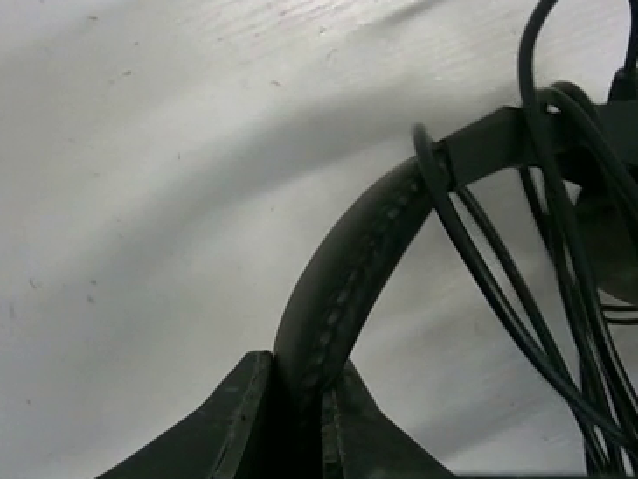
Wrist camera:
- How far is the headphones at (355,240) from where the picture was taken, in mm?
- Depth: 126 mm.
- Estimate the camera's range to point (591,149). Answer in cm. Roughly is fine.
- Approximately 14 cm.
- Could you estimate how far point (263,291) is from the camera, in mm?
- The camera is 240 mm from point (263,291).
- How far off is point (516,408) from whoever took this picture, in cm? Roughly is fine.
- About 28 cm.
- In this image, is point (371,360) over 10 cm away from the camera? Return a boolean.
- True
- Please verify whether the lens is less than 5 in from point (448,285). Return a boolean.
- False
